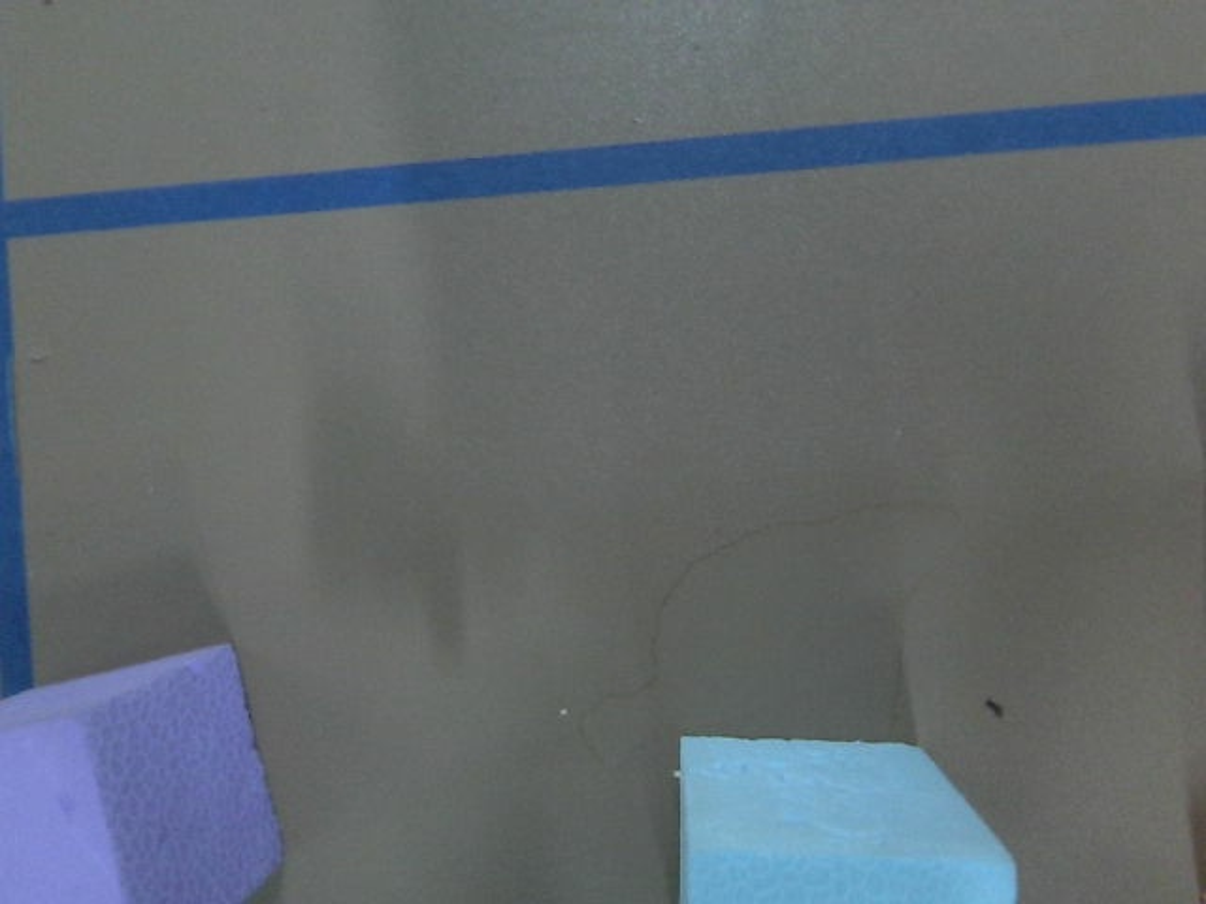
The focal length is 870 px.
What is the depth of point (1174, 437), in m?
0.207
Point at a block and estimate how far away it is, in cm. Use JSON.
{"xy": [788, 820], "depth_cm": 16.8}
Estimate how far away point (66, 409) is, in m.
0.232
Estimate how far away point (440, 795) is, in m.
0.226
